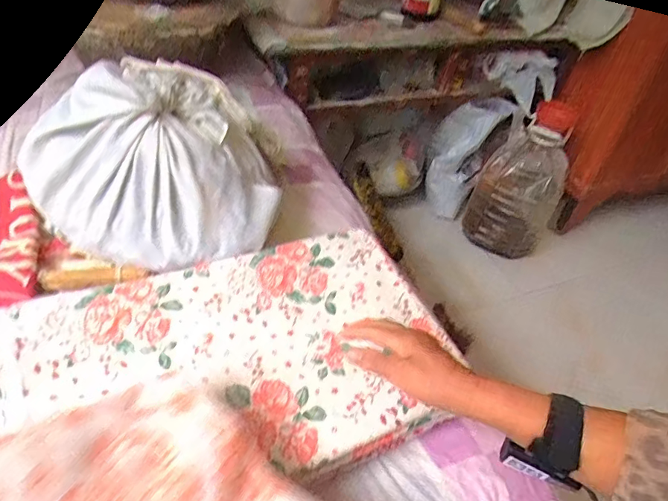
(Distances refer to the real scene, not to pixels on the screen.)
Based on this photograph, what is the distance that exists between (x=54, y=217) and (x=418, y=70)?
3.607 ft

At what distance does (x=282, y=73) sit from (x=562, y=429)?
99.9cm

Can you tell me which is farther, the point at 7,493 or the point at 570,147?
the point at 570,147

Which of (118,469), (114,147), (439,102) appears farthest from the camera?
(439,102)

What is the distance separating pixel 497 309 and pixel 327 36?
1.056m

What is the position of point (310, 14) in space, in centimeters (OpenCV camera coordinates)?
(-5.6, -55.5, 109.7)

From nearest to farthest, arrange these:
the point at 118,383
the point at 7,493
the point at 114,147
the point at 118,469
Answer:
the point at 7,493 → the point at 118,469 → the point at 118,383 → the point at 114,147

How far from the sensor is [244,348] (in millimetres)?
566

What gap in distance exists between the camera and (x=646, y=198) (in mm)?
1770

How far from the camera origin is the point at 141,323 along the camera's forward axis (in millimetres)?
556

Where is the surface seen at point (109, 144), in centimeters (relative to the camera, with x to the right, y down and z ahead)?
(-28.5, -13.4, 58.8)

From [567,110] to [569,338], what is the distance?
0.814 metres

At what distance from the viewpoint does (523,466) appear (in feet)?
1.477

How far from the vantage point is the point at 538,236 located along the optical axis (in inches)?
77.26

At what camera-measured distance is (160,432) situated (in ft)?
1.301

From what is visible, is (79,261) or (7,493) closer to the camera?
(7,493)

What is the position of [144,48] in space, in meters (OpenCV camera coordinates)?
(-0.368, -0.393, 0.900)

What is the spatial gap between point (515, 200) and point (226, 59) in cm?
109.4

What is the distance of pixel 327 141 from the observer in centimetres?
163.0

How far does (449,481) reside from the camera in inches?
21.29

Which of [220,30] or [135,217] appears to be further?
[220,30]

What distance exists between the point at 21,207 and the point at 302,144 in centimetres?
52.1

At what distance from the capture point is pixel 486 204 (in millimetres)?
1628
